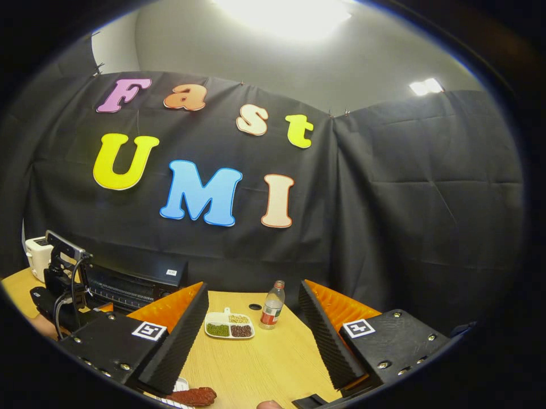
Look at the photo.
Question: Estimate how far from the lens pixel (x=257, y=304) is. Answer in cm.
Answer: 62.6

Question: Looking from the camera, how much further away is pixel (x=330, y=220) than pixel (x=133, y=288) (cm)?
Answer: 63.1

Question: What's the z-distance of pixel (x=300, y=77) from the camera (cm)?
Answer: 119.1

Question: Is pixel (x=253, y=115) out past 190 cm from the camera? True or false?
Answer: false

Question: how far away is pixel (x=112, y=231) from pixel (x=300, y=77)
Answer in cm.
Answer: 177.8

Question: What's the depth of pixel (x=112, y=231) in this frame (cm)?
Answer: 56.3

